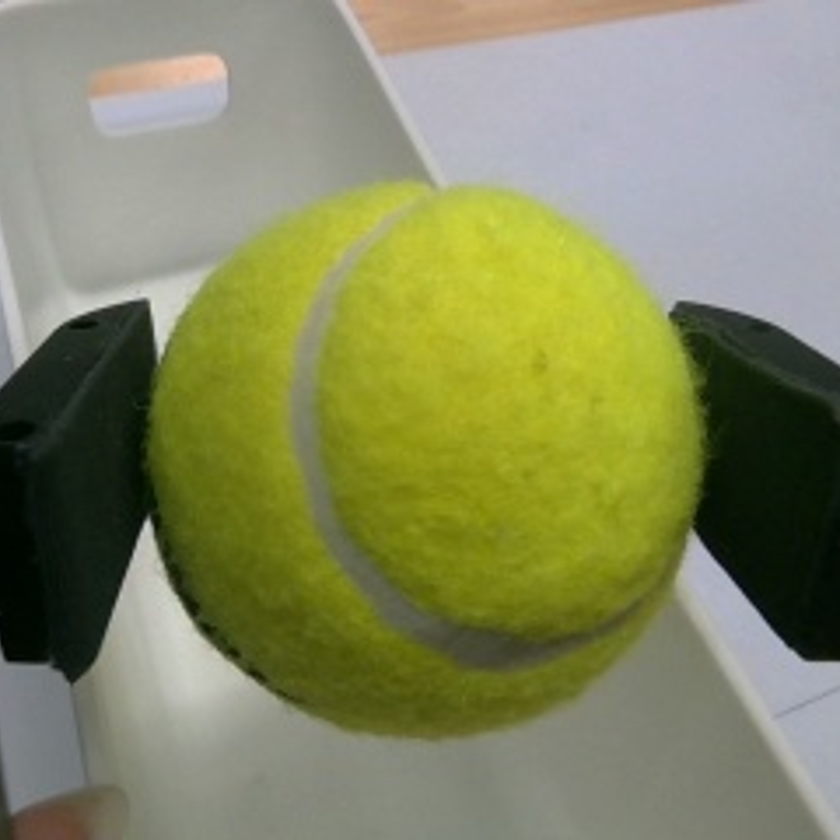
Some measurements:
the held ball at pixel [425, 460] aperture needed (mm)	53
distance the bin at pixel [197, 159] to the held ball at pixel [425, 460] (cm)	20.8
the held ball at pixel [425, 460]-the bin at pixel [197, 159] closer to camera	held ball
